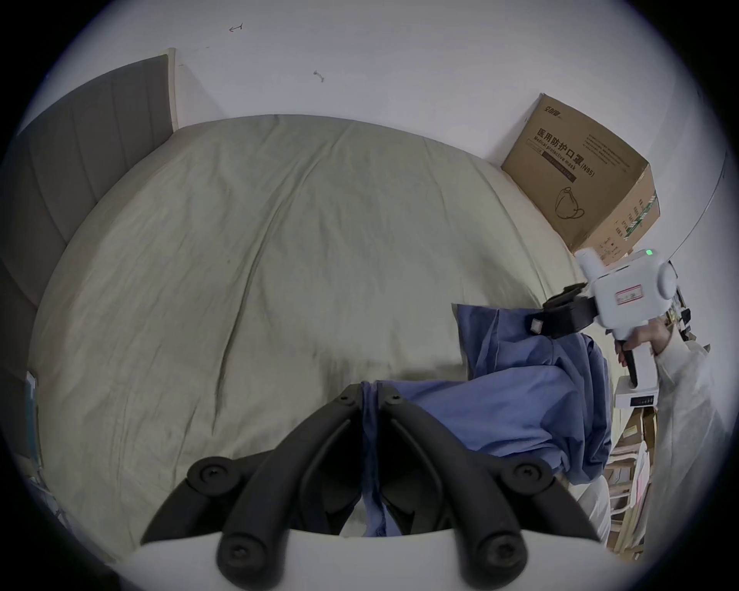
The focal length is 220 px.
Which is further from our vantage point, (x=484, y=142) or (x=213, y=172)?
(x=484, y=142)

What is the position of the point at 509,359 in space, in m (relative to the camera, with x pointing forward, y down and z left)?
(0.208, 0.071, -0.156)

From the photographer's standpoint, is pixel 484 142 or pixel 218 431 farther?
pixel 484 142

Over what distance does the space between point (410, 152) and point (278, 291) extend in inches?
22.18

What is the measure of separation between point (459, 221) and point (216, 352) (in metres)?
0.426

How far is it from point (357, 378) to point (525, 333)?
0.239 m

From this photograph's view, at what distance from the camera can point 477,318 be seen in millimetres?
250

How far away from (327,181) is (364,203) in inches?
3.30

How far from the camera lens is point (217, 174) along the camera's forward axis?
0.304 meters

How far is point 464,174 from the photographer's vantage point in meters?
0.562

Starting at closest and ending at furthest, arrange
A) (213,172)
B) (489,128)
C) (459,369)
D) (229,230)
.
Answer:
(459,369) < (229,230) < (213,172) < (489,128)

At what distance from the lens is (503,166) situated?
2.780 feet

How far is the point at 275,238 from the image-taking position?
25.1 cm

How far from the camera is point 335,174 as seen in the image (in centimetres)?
36.6

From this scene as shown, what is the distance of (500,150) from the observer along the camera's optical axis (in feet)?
2.580

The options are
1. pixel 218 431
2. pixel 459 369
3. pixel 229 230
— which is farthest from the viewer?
pixel 229 230

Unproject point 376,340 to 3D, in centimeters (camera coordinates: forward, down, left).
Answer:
(21.4, 4.4, -0.7)

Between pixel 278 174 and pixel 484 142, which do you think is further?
pixel 484 142

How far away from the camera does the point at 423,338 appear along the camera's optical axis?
0.228 metres

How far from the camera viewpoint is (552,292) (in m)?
0.354

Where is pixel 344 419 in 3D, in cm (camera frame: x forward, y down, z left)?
(7.5, 4.7, 1.0)

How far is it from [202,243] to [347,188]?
0.802 feet
